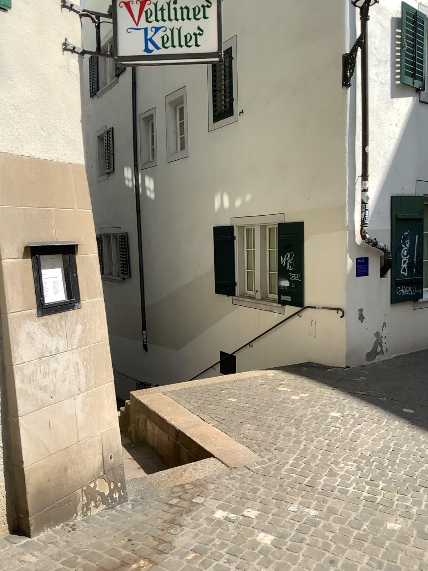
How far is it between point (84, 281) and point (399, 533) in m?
2.55

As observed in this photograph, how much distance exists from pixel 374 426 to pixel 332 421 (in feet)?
1.33

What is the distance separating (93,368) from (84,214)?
1.04m

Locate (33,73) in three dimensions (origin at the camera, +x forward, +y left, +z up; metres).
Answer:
(2.84, 1.08, 1.25)

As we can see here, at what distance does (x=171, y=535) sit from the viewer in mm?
2902

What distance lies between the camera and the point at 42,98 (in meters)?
2.90

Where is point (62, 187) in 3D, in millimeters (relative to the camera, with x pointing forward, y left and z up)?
(3045, 976, 617)

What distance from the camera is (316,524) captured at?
9.92 feet

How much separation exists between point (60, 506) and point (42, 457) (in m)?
0.38

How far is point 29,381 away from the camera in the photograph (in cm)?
279

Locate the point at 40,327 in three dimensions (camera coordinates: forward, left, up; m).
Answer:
(2.87, 1.06, -0.27)

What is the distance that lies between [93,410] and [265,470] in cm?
152

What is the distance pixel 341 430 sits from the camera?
452 centimetres

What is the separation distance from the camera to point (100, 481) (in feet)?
10.6

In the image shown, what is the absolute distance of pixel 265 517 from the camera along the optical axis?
310 centimetres

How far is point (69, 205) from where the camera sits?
3.09 meters

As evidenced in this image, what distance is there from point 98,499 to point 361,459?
6.93 ft

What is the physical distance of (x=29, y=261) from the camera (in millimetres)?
2824
